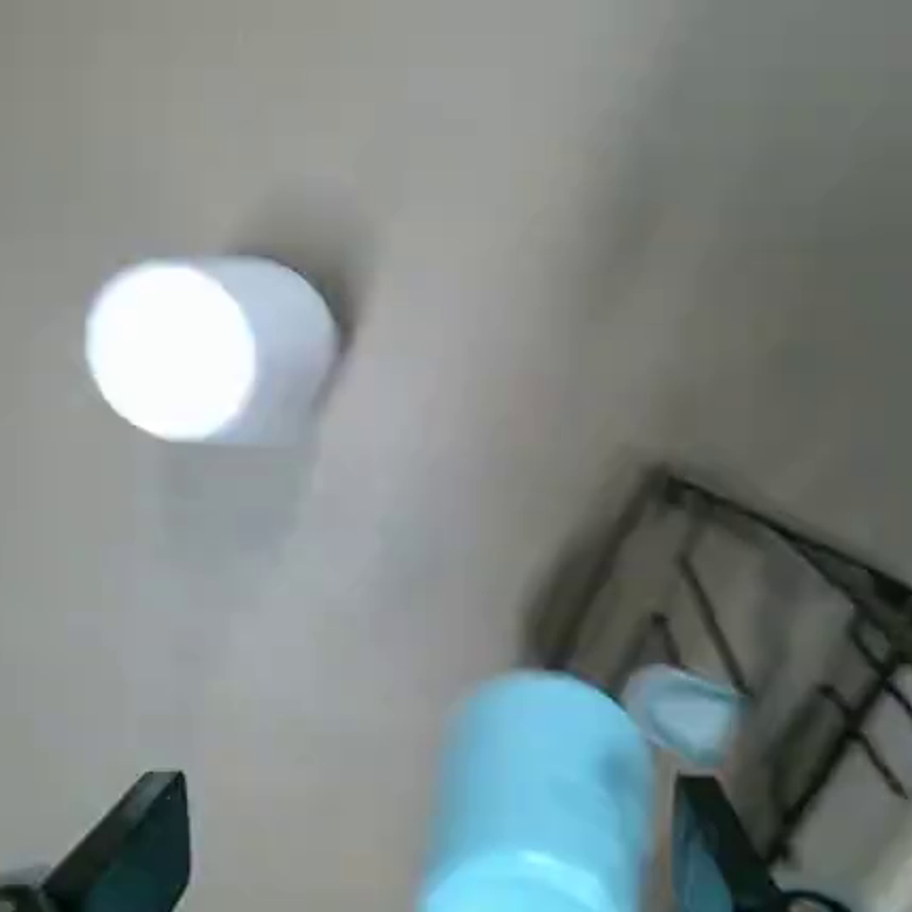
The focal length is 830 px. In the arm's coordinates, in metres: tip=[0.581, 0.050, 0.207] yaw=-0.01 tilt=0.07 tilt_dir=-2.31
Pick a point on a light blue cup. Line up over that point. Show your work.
Light blue cup: at (530, 893)
Spot straight below the gripper: (490, 555)
Gap right in the picture ≈ 0.019 m
Gap up in the picture ≈ -0.051 m
Picture right, in the arm's axes = (cos(yaw), sin(yaw)) = (cos(-0.01), sin(-0.01)) = (1.000, -0.010)
Picture up, in the arm's axes = (-sin(yaw), cos(yaw)) = (0.010, 1.000)
Move = gap right × picture right + gap up × picture up = 0.019 × (1.000, -0.010) + (-0.051) × (0.010, 1.000) = (0.018, -0.051) m
Goal = tip + move = (0.581, 0.050) + (0.018, -0.051) = (0.599, -0.001) m
Distance to move = √(0.018² + (-0.051)²) = 0.054 m
Lined up before moving (within 0.02 m)? 0.054 ≥ 0.02, so no
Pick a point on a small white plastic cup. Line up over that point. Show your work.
Small white plastic cup: at (205, 349)
Spot straight below the gripper: (490, 555)
Gap right in the picture ≈ -0.088 m
Gap up in the picture ≈ 0.086 m
Picture right, in the arm's axes = (cos(yaw), sin(yaw)) = (cos(-0.01), sin(-0.01)) = (1.000, -0.010)
Picture up, in the arm's axes = (-sin(yaw), cos(yaw)) = (0.010, 1.000)
Move = gap right × picture right + gap up × picture up = -0.088 × (1.000, -0.010) + 0.086 × (0.010, 1.000) = (-0.087, 0.087) m
Goal = tip + move = (0.581, 0.050) + (-0.087, 0.087) = (0.494, 0.137) m
Distance to move = √((-0.087)² + 0.087²) = 0.123 m
Lined up before moving (within 0.02 m)? 0.123 ≥ 0.02, so no
